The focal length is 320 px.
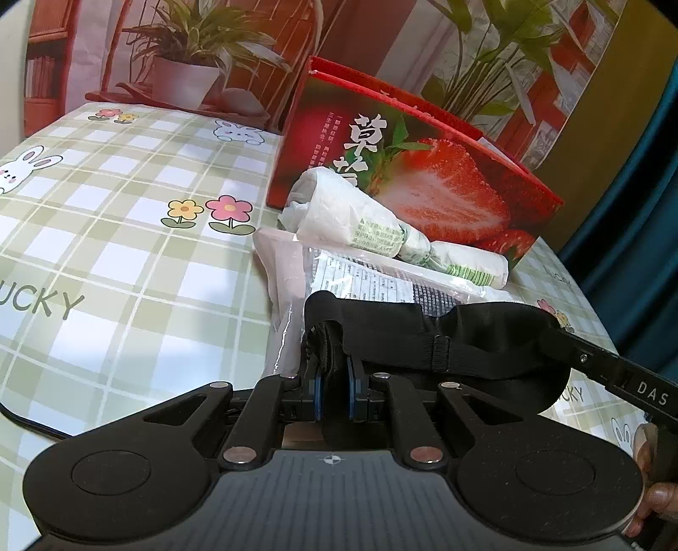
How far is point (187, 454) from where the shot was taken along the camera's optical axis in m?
0.06

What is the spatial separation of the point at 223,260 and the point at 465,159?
21.5 centimetres

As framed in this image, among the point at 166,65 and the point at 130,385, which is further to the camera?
the point at 166,65

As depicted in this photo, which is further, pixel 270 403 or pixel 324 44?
pixel 324 44

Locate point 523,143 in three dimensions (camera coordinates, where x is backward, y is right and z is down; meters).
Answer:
(-0.503, 0.380, -0.282)

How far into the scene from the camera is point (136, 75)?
0.40 meters

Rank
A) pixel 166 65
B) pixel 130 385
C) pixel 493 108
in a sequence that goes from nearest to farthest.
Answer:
pixel 130 385, pixel 166 65, pixel 493 108

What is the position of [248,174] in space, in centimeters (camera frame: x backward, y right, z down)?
(-30.3, -8.7, -11.2)

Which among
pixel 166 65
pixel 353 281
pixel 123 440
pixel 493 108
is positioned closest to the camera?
pixel 123 440

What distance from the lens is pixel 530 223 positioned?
29.4cm

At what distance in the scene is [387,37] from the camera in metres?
0.39

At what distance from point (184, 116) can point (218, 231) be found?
0.27 metres

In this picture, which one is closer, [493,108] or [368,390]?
[368,390]

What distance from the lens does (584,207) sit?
1.978 feet

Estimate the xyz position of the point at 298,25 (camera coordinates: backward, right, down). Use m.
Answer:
(-0.370, -0.055, -0.405)

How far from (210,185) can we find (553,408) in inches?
14.82

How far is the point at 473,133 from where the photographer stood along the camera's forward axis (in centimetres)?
42.6

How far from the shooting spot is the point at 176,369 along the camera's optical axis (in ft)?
0.47

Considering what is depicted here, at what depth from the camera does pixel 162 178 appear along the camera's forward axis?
0.814 ft

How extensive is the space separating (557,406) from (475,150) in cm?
24.5

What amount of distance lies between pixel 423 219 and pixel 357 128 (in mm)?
109

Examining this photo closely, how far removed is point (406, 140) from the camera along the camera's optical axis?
0.763ft

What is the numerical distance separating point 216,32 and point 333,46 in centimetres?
19.6
